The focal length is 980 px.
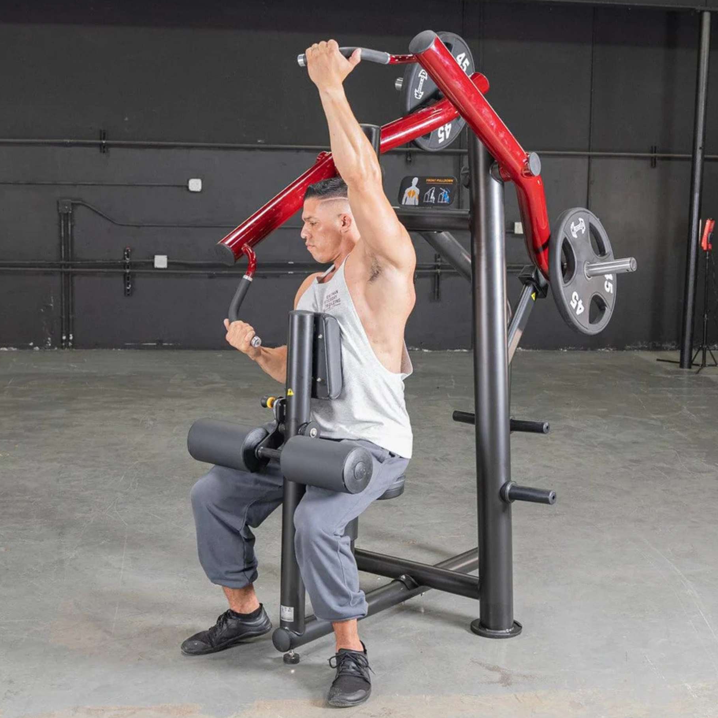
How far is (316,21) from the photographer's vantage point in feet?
27.8

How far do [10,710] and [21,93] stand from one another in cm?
694

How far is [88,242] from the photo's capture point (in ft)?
27.8

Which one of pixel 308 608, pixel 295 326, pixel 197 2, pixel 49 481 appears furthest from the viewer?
pixel 197 2

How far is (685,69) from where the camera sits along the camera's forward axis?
29.0 ft

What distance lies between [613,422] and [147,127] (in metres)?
4.82

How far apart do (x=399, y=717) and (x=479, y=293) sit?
1199mm

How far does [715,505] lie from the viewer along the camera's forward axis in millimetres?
4236

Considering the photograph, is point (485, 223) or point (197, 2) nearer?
point (485, 223)

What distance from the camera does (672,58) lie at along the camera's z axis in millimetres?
8820

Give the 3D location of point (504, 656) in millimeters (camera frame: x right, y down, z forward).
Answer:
(413, 844, 2780)

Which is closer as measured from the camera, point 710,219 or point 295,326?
point 295,326

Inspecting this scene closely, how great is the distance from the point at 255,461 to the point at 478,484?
69 centimetres

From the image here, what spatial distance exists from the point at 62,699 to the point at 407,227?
1616 millimetres

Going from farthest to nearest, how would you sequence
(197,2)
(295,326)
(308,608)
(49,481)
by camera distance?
(197,2) → (49,481) → (308,608) → (295,326)

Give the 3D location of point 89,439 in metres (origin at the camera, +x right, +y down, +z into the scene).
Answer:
(-1.46, 0.44, 5.32)

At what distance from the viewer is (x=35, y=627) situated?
294 centimetres

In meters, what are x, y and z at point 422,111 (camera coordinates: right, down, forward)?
(0.19, -0.74, 2.94)

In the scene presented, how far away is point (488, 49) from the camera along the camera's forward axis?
28.3 ft

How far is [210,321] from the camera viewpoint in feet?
28.3

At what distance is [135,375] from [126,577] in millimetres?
4080

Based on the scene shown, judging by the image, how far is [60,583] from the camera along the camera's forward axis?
329 cm

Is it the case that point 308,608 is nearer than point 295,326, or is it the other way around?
point 295,326
